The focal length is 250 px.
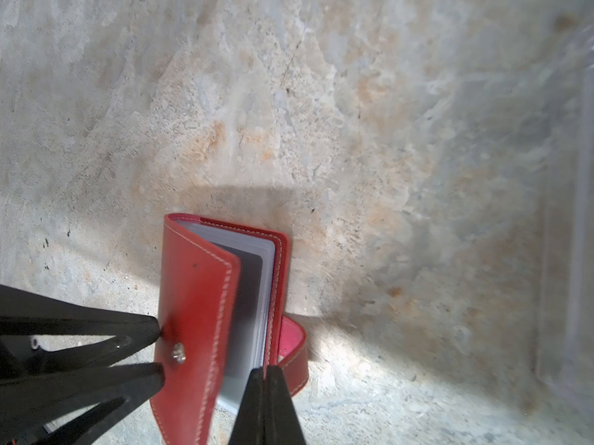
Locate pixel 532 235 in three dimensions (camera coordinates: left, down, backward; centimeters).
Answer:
(-7.8, 0.5, -9.5)

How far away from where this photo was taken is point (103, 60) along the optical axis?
0.173 m

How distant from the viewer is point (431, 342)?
107 mm

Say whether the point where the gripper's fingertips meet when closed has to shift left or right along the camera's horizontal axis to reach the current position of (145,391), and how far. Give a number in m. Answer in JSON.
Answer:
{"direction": "left", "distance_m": 0.061}

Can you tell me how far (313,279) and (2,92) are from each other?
380mm

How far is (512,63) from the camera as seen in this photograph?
0.096m

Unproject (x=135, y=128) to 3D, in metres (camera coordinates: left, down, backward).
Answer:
(0.113, -0.061, -0.165)

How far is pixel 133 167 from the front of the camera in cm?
16.7

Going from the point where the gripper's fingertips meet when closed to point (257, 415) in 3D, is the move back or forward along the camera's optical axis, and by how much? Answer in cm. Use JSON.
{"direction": "back", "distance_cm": 2.4}

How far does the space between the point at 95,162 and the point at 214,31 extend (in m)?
0.135

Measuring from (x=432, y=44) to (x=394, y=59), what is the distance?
1.2 cm

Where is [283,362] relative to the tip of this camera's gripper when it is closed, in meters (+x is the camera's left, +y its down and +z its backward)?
(-0.007, 0.003, -0.021)

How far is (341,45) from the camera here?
11.4cm

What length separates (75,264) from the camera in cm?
20.6

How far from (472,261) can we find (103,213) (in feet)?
0.779

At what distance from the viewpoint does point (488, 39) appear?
98mm

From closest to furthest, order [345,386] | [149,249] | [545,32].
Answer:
[545,32], [345,386], [149,249]

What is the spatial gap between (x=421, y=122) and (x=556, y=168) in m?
0.042

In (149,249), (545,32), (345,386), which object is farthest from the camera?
(149,249)

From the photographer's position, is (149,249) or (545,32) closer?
(545,32)

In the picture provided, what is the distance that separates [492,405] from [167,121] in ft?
0.679

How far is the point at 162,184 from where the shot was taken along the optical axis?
0.158 m

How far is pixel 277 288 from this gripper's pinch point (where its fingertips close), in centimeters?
4.5

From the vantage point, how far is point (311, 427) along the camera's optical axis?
128 mm

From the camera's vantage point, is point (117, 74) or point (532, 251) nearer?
point (532, 251)

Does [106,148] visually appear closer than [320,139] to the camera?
No

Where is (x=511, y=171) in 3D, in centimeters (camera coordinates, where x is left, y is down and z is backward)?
(-7.1, -1.6, -9.7)
